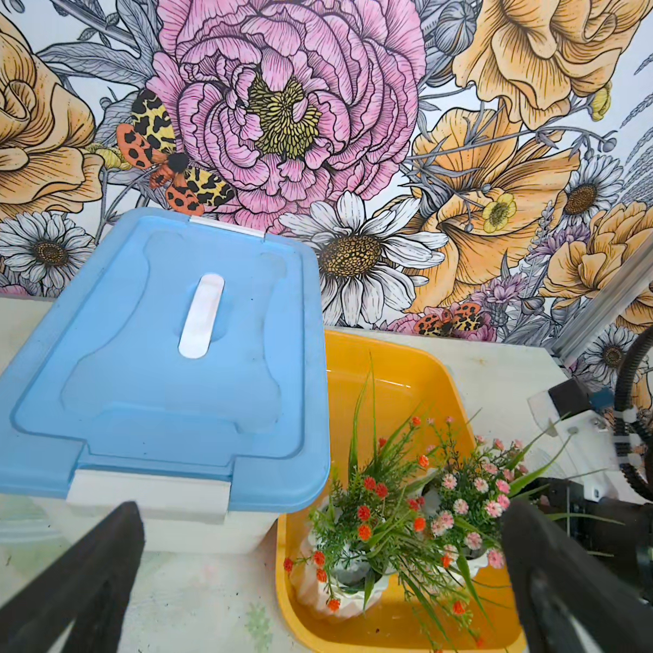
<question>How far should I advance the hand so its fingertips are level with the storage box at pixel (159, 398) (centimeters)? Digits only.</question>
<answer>15.8</answer>
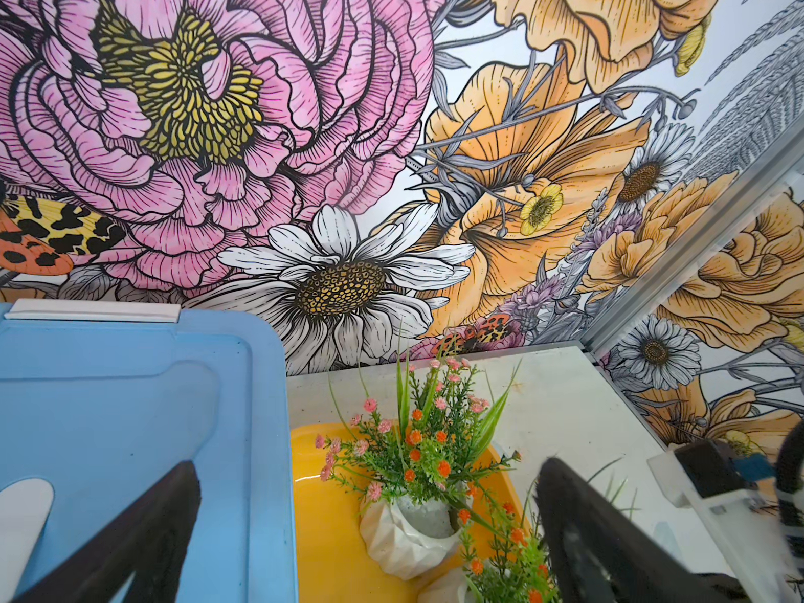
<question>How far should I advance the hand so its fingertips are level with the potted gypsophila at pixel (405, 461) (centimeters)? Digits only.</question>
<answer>14.2</answer>
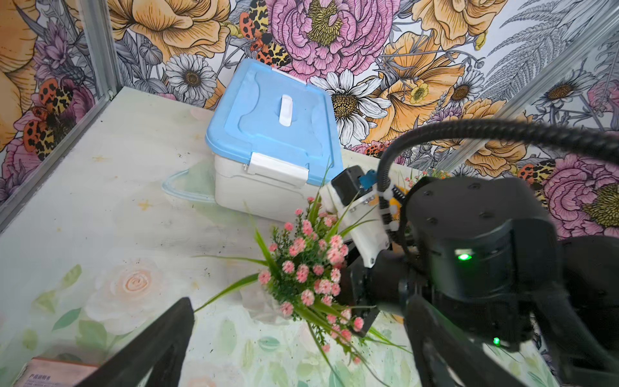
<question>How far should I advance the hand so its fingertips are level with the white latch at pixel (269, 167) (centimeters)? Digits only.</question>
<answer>24.5</answer>
